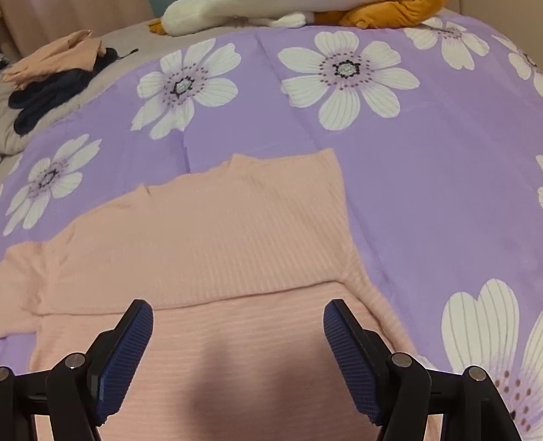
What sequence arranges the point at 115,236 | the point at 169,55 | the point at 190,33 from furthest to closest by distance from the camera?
the point at 190,33
the point at 169,55
the point at 115,236

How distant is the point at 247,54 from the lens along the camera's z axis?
463 mm

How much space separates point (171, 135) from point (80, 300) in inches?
11.10

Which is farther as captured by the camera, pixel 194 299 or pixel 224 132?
pixel 224 132

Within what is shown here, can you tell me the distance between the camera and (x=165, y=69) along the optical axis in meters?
0.491

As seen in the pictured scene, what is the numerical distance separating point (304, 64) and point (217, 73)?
15.9 centimetres

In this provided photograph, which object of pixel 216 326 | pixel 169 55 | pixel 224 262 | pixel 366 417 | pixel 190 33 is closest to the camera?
pixel 366 417

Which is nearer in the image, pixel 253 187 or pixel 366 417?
pixel 366 417

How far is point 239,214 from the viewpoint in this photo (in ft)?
0.926

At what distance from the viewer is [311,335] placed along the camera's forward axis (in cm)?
19.9

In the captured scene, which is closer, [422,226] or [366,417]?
[366,417]

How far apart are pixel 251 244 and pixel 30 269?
299 mm

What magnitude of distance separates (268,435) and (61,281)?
27.8cm

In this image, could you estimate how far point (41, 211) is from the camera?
365 millimetres

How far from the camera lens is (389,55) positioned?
0.419 meters

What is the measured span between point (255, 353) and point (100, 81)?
2.214 ft

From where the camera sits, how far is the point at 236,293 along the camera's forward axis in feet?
0.745

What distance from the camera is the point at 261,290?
0.742 feet

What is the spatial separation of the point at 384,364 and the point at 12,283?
0.438 m

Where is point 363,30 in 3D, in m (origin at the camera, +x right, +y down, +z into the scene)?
(0.198, -0.385, 0.466)

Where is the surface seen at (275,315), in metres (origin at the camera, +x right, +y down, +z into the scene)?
(0.004, 0.073, 0.213)

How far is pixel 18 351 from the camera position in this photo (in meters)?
0.209

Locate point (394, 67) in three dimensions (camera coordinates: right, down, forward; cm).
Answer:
(21.5, -25.9, 40.2)
